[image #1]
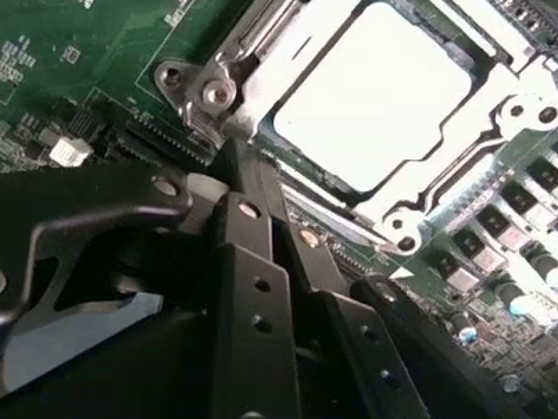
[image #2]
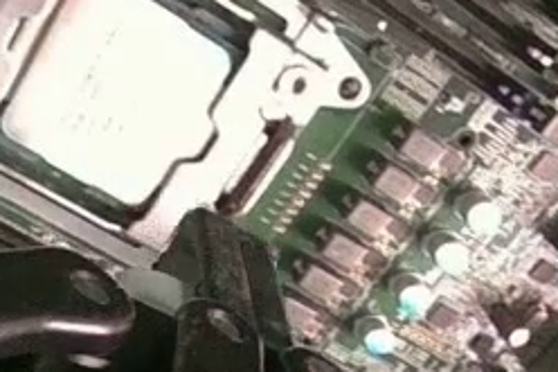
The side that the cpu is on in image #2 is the left.
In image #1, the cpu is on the right.
